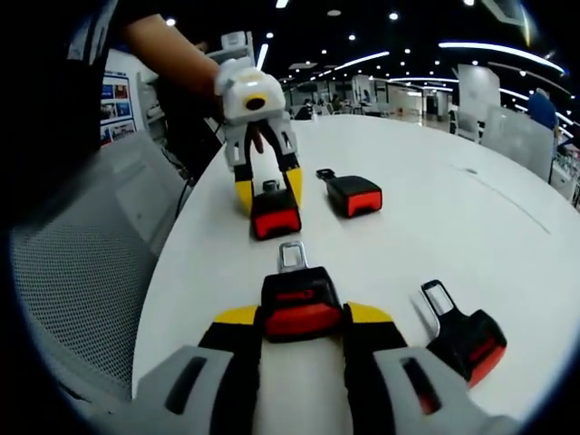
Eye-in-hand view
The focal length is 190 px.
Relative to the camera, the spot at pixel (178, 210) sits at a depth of 31.9 cm.
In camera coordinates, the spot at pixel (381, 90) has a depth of 460.0 cm.
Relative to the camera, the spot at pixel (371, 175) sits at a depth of 30.8 cm.
